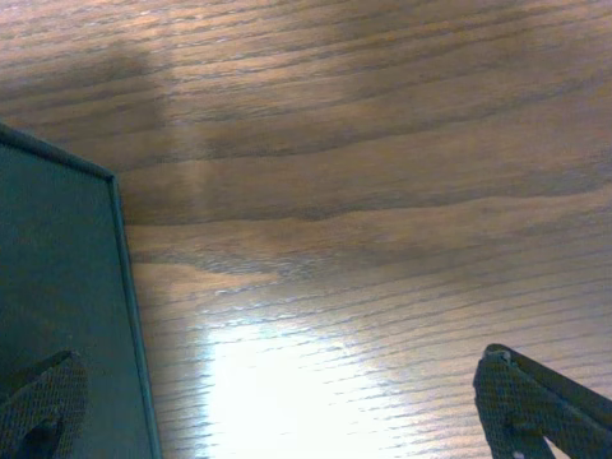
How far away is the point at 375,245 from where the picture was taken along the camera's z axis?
0.530 ft

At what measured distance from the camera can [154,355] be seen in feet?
0.518

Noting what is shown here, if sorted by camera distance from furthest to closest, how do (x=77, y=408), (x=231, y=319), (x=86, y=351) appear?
(x=231, y=319), (x=86, y=351), (x=77, y=408)

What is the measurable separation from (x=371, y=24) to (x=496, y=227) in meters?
0.093

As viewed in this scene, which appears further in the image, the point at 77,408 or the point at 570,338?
the point at 570,338

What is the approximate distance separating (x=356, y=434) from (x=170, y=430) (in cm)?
7.1

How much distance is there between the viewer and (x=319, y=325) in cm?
16.0

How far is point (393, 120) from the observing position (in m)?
0.164

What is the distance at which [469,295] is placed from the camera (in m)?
0.161

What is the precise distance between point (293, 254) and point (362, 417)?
6.7 cm

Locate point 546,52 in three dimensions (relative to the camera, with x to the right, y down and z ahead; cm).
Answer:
(9.3, -6.9, 16.7)

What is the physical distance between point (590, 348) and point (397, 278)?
0.075 meters

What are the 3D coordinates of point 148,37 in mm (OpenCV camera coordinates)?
(-65, -79, 165)

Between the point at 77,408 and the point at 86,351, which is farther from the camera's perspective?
the point at 86,351

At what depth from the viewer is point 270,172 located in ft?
0.534

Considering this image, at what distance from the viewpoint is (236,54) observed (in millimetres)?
165

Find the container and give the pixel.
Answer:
(9, 255)

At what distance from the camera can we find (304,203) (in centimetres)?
16.2
